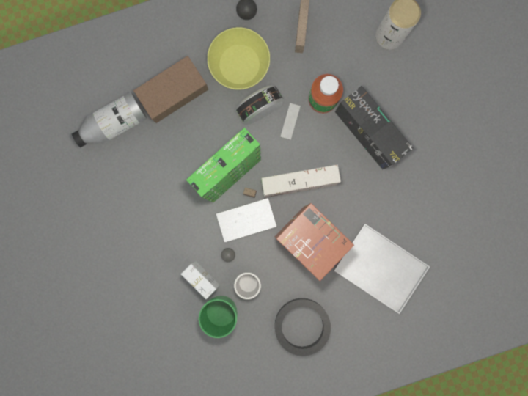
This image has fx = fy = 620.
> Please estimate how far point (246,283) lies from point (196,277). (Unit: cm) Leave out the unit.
12
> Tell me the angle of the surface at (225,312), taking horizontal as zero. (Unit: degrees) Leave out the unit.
0
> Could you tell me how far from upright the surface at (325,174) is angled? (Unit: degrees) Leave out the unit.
90
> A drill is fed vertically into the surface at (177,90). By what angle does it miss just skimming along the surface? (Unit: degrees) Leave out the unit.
90
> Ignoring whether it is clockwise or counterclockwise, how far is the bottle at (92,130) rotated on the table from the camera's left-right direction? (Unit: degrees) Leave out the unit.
30
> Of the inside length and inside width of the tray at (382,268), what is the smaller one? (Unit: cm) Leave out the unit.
10
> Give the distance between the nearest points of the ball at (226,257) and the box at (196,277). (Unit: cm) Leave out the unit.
4
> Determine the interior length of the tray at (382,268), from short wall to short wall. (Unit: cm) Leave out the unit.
14
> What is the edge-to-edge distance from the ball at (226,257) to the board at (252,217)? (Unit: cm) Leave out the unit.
1
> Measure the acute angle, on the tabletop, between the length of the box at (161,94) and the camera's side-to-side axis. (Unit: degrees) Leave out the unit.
33
